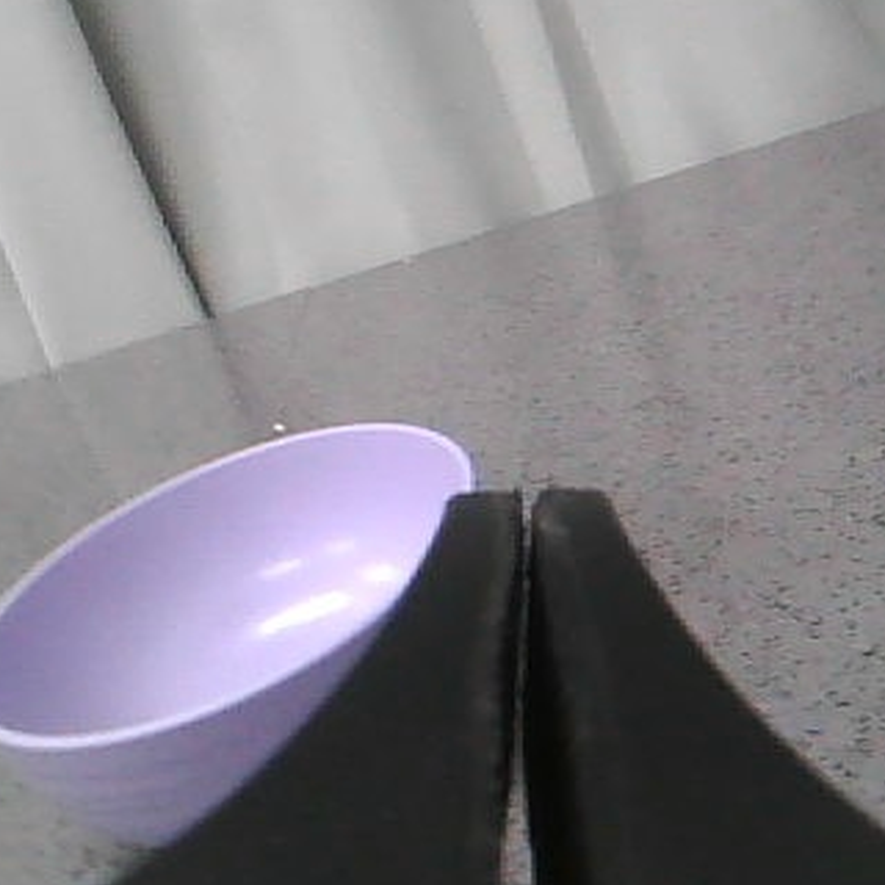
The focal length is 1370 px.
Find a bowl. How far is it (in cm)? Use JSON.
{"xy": [172, 645], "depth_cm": 38.1}
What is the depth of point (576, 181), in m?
0.788
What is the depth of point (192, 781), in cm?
29.0
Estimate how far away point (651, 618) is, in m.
0.094
